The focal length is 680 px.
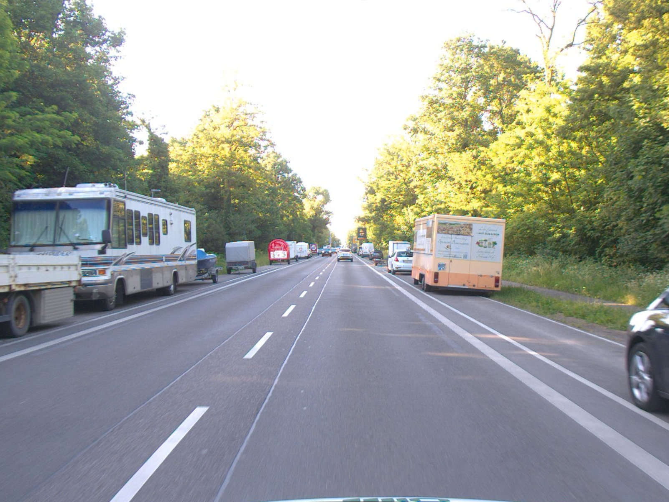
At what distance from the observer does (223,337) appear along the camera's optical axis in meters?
11.7

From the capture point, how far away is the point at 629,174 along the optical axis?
21.5 m

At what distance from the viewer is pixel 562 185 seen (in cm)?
3350

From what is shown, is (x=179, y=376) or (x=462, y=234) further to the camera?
(x=462, y=234)

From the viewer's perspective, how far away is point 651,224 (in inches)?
922

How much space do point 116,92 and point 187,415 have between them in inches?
1680

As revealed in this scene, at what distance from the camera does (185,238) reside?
83.0 ft

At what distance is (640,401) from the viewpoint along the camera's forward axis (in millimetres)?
6848

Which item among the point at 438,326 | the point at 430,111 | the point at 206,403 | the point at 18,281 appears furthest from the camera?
the point at 430,111

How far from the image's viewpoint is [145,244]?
20.4 m

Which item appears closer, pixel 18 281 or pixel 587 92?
pixel 18 281

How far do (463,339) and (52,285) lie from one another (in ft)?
26.8

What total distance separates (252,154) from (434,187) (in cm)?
2454

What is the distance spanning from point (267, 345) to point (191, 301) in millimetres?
10098

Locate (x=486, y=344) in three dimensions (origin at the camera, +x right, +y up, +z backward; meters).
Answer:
(2.48, -1.46, -10.93)

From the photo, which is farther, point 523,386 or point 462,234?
point 462,234

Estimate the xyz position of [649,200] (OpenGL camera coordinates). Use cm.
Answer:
(934, 143, -1970)

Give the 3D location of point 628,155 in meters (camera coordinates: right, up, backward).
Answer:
(9.01, 2.79, -20.37)

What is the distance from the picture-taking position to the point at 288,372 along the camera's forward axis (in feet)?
27.5

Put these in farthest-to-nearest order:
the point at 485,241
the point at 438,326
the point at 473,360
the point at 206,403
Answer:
the point at 485,241 > the point at 438,326 > the point at 473,360 > the point at 206,403

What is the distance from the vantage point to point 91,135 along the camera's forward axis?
39499 millimetres

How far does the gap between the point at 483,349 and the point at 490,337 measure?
5.39ft

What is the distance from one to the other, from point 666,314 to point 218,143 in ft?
231
